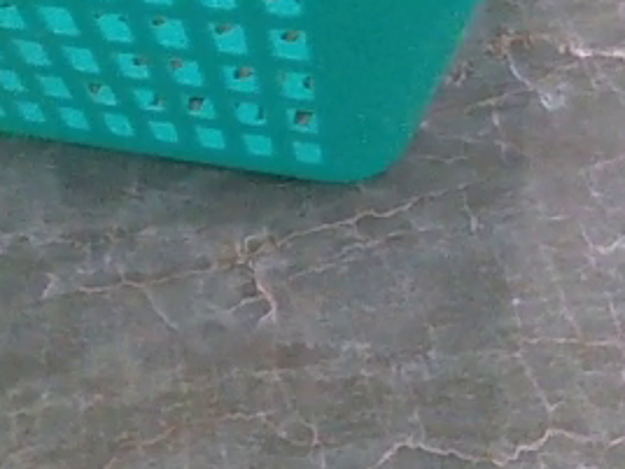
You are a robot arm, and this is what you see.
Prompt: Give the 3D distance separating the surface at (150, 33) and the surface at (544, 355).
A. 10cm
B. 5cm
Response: A. 10cm

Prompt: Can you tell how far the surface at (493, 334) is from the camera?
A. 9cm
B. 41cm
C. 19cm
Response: C. 19cm

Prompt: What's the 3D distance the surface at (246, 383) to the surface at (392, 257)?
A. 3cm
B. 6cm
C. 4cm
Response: C. 4cm

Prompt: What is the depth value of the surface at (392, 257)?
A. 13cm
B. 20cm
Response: B. 20cm

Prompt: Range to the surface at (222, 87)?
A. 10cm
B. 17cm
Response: B. 17cm

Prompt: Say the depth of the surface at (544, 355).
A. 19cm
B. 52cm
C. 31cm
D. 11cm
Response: A. 19cm

